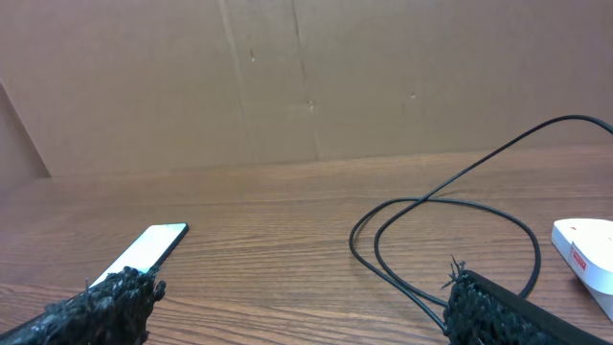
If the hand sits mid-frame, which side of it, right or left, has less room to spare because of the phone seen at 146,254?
Left.
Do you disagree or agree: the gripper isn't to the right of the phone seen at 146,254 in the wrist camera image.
Disagree.
